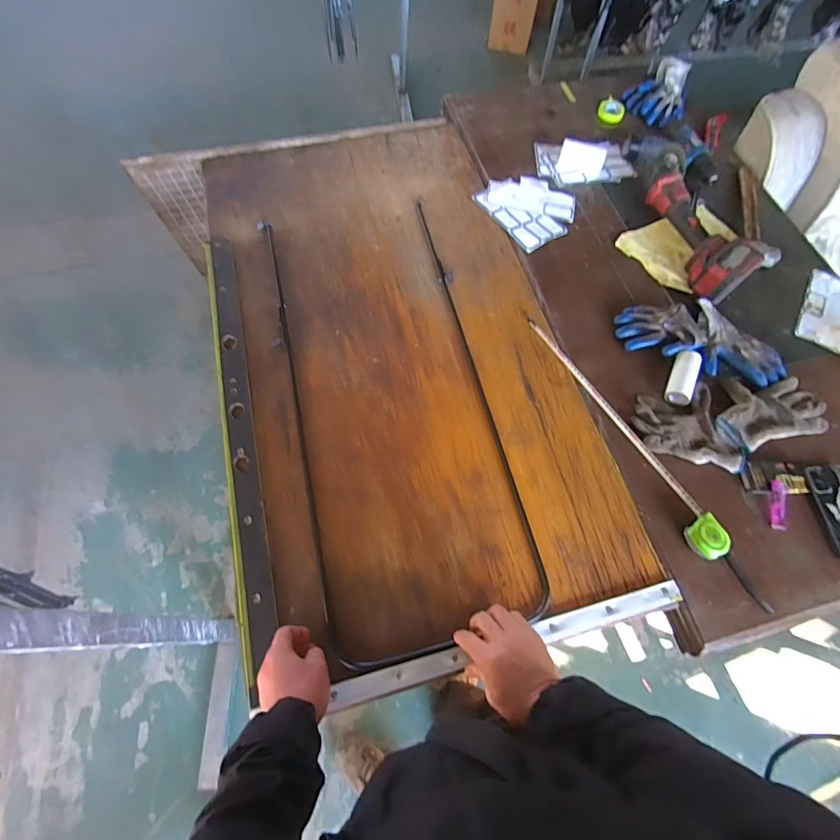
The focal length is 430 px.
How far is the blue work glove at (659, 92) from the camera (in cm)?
116.2
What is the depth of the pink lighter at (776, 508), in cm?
71.9
